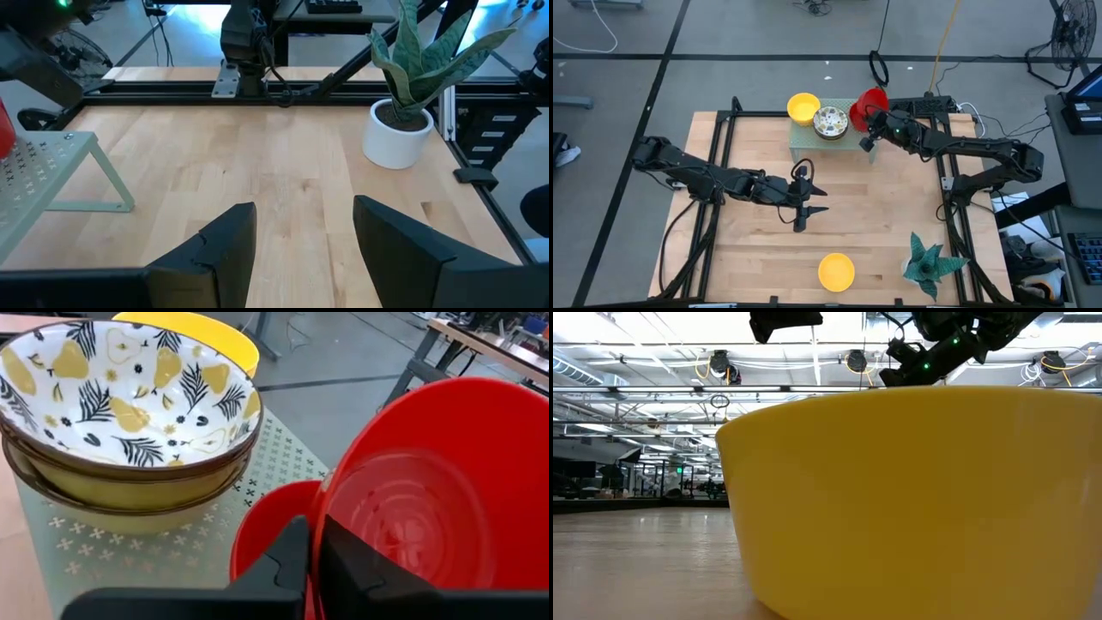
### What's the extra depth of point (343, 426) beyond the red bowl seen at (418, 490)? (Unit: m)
2.237 m

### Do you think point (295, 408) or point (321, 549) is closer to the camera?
point (321, 549)

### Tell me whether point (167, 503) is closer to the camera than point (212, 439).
yep

